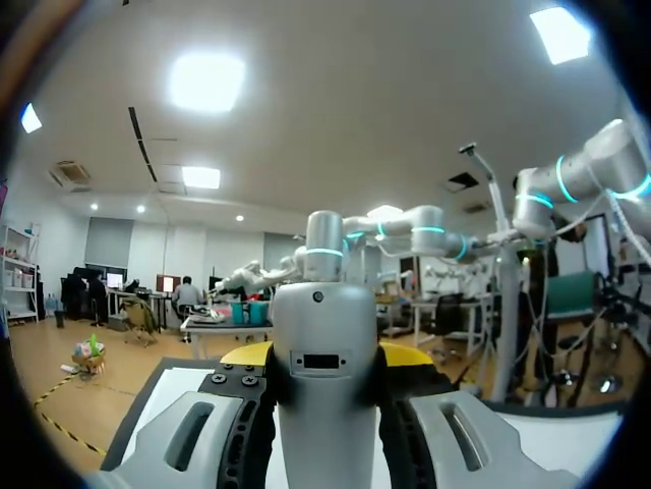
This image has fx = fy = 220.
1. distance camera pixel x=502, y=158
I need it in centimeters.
The depth is 201.7 cm.
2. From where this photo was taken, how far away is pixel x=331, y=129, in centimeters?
Close to 202.8 cm.
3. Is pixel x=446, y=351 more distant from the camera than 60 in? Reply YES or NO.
YES
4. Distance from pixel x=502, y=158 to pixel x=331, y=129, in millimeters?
My estimate is 2332 mm.
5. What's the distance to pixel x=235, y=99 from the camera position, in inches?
About 57.7 in from the camera.
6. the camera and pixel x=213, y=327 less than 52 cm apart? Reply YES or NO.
NO
